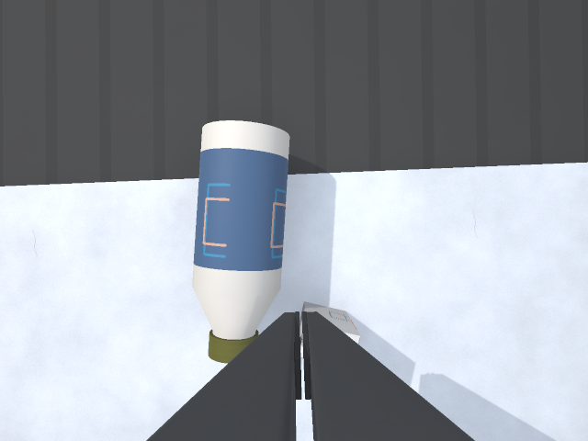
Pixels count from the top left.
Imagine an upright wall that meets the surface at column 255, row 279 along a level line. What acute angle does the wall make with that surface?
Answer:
Approx. 59 deg.
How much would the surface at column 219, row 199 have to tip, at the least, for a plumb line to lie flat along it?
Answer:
Approx. 71 deg.
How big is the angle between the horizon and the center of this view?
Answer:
Approx. 89 deg.
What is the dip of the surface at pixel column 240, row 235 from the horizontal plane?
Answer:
Approx. 9 deg.
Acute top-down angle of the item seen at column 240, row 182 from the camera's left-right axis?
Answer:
Approx. 86 deg.
